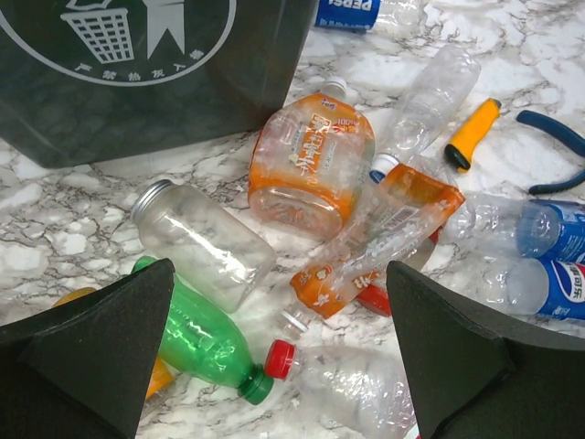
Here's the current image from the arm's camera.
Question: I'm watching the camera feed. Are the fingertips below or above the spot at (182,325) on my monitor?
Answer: above

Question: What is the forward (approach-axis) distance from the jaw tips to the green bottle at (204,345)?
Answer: ~3.0cm

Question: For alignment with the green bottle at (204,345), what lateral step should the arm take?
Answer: left 6.8cm

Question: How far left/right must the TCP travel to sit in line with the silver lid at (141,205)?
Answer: left 12.6cm

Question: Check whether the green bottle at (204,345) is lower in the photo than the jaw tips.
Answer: yes

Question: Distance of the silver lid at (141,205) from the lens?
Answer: ~30.8cm

